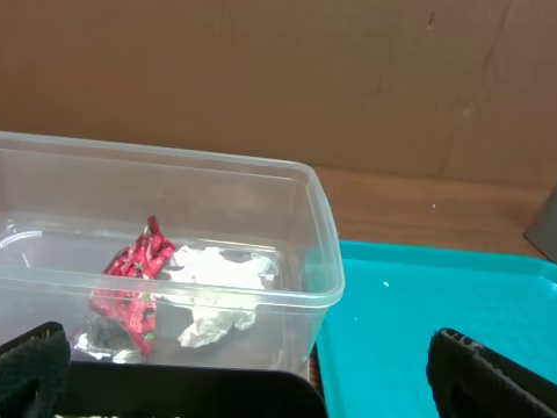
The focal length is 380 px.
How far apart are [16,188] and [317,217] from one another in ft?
0.958

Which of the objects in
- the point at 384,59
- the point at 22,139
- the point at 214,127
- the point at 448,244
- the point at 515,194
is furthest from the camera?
the point at 515,194

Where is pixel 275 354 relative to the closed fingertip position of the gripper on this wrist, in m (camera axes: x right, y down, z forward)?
(0.006, 0.061, 0.151)

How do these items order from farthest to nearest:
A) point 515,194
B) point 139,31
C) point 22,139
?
point 515,194 → point 139,31 → point 22,139

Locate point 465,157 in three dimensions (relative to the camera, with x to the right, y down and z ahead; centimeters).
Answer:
(30.3, -8.4, 63.5)

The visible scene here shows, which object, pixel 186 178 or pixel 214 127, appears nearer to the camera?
pixel 186 178

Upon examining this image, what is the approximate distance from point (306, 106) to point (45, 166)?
0.371m

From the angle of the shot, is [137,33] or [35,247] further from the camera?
[137,33]

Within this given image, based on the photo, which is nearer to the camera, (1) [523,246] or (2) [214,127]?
(1) [523,246]

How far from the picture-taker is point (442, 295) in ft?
1.254

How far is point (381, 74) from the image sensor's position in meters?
0.559

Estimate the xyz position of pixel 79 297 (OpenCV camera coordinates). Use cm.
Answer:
(-11.2, 5.0, 20.3)

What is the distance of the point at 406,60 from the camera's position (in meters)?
0.551

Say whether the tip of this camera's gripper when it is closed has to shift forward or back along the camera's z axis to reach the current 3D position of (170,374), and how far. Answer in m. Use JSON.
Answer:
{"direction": "forward", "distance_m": 0.121}

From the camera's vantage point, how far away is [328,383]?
0.880 feet

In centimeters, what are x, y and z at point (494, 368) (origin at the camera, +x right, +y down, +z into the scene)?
(4.2, 3.1, 7.5)

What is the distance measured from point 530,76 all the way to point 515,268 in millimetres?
315

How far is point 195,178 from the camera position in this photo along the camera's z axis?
13.97 inches

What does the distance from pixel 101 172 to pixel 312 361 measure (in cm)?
25.3

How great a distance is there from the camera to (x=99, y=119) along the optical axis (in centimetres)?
57.0

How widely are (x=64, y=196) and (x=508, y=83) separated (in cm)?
61.7

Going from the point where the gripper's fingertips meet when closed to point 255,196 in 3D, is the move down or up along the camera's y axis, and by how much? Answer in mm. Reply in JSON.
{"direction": "up", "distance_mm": 46}

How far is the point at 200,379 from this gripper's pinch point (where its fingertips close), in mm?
146

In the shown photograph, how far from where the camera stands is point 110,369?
21.1 centimetres

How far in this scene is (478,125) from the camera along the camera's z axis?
0.608 metres

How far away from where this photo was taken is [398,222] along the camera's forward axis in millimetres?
502

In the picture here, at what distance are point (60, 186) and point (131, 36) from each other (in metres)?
0.272
